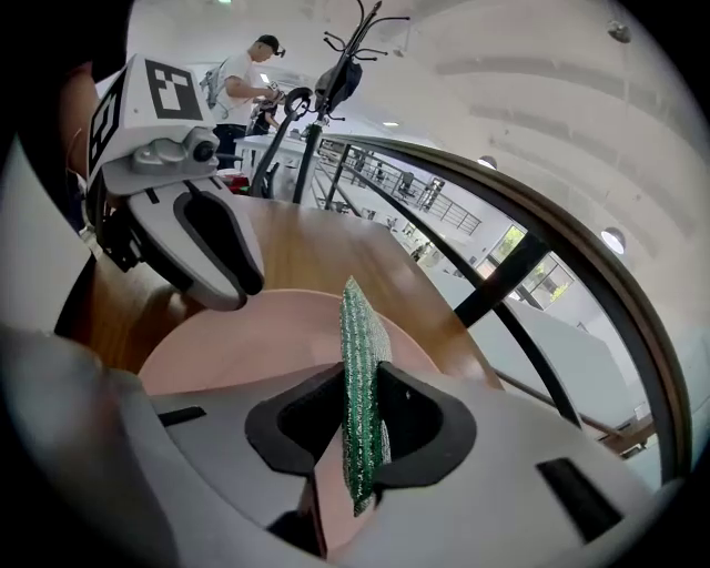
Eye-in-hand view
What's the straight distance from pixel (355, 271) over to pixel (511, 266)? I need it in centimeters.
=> about 33.4 centimeters
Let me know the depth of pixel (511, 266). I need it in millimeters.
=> about 288 millimeters
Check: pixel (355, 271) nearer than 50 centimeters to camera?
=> yep
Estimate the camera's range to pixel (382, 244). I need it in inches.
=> about 15.7 inches
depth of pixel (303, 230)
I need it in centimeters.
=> about 31.5 centimeters
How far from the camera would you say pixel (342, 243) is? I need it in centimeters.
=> about 33.2 centimeters
